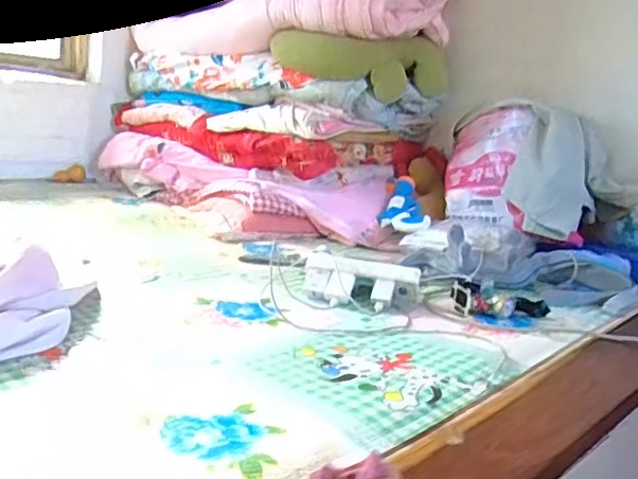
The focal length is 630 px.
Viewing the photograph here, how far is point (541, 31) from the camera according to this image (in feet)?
6.071

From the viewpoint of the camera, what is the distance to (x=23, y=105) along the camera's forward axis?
6.628 feet

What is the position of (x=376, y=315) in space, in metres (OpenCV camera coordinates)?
(0.105, 0.138, 1.154)

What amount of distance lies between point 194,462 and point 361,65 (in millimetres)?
1250

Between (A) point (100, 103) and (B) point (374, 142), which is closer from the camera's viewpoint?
(B) point (374, 142)

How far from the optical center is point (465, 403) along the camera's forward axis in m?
0.818

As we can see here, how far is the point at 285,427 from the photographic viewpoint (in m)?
0.699

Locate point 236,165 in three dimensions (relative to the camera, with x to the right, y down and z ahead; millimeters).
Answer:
(-247, -222, 1907)

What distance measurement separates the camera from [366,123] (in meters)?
1.739

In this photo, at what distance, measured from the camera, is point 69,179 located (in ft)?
7.060

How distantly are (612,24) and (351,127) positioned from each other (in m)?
0.734

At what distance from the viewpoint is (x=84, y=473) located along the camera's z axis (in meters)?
0.602

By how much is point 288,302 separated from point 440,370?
1.133 ft

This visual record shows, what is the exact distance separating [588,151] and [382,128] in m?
0.550

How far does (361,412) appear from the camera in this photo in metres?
0.755

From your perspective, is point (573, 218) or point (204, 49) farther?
point (204, 49)

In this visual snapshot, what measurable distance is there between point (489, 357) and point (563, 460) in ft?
0.850

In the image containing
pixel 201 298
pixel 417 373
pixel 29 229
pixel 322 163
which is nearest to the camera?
pixel 417 373

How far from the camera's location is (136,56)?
85.14 inches

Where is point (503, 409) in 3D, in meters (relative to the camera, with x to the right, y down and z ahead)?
(0.227, 0.209, 0.778)

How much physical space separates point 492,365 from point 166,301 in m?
0.572

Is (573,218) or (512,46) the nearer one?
(573,218)

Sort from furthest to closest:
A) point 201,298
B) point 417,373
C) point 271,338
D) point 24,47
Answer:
point 24,47 > point 201,298 > point 271,338 > point 417,373
